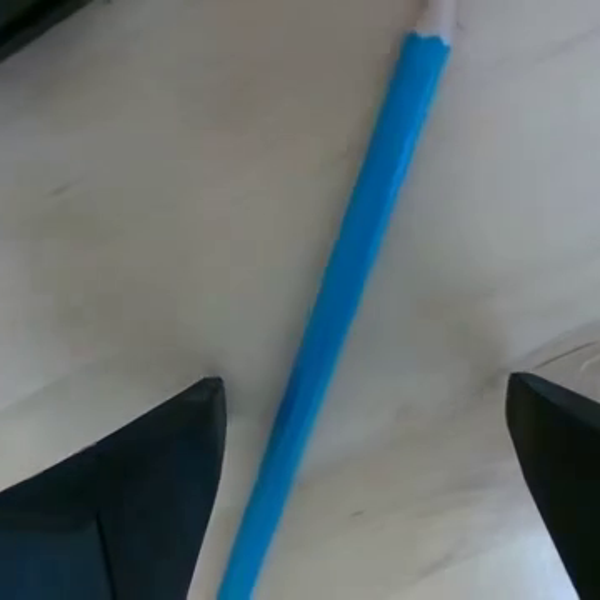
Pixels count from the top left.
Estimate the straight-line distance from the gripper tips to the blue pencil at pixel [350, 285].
Distance is 2.6 cm.

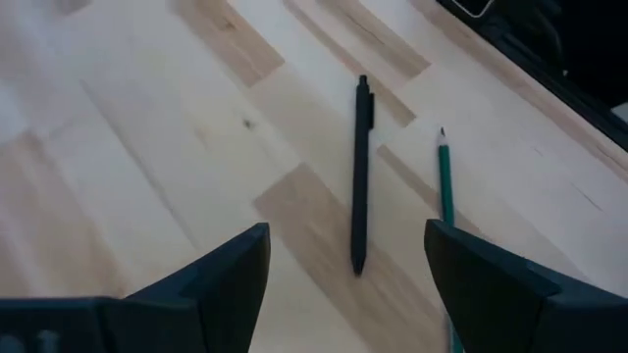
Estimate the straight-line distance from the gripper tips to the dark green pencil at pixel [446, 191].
Distance is 13.0 cm.

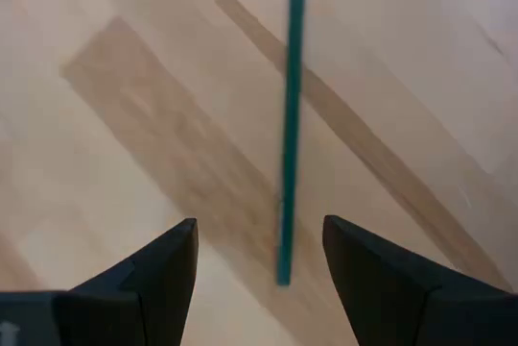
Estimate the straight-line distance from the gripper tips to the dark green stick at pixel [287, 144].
Distance is 7.1 cm.

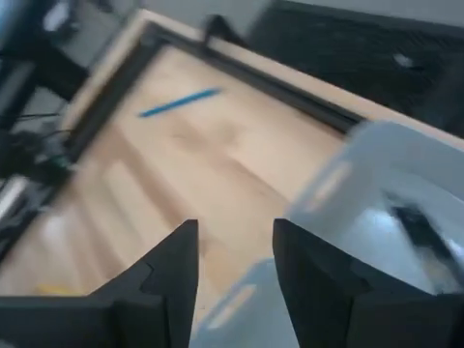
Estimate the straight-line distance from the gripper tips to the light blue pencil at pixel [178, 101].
Distance is 44.4 cm.

